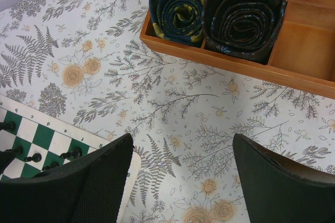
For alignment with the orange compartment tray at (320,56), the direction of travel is right.
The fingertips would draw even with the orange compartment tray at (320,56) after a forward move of 15 centimeters.
